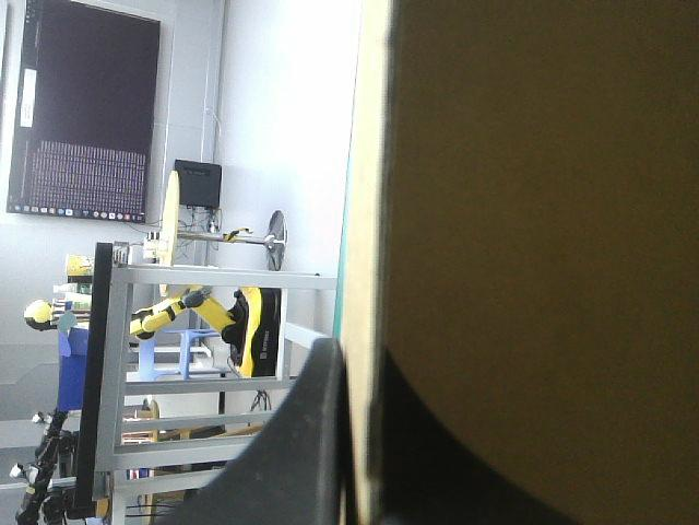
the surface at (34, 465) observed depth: 2.57m
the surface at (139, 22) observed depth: 5.11m
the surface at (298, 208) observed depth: 3.39m
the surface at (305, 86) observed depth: 3.54m
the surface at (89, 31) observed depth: 4.95m
